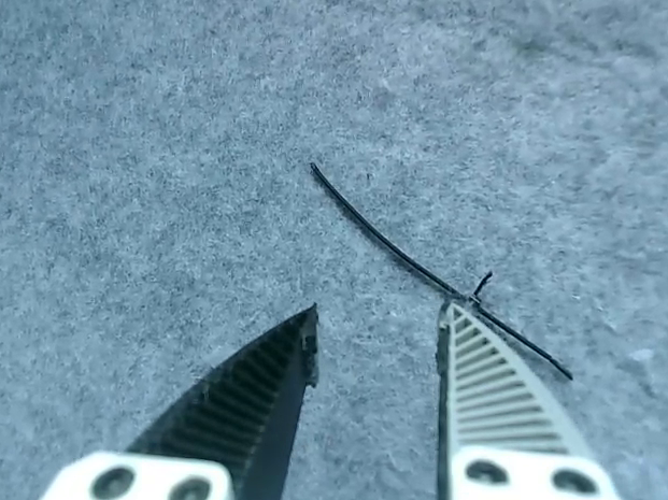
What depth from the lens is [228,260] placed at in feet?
0.615

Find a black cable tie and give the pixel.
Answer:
[417, 268]

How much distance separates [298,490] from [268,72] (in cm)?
15.6

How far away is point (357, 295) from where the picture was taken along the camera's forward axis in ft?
0.548

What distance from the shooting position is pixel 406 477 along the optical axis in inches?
6.01

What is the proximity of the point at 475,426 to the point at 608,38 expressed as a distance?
0.131 metres

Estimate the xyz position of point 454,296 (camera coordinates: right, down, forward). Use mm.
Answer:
(38, 15, 155)

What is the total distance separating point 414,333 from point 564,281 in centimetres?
4.8

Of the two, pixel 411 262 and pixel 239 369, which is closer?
pixel 239 369

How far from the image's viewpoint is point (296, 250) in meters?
0.178

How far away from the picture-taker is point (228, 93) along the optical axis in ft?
0.654

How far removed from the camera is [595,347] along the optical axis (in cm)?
14.0

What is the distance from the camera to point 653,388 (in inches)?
5.25

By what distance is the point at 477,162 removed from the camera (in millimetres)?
160

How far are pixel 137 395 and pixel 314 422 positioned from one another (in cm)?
7.6

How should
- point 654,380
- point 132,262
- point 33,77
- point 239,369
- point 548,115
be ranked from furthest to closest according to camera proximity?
point 33,77
point 132,262
point 548,115
point 654,380
point 239,369

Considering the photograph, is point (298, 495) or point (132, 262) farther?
point (132, 262)

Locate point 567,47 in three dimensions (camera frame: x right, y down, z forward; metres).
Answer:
(0.074, -0.064, 0.156)
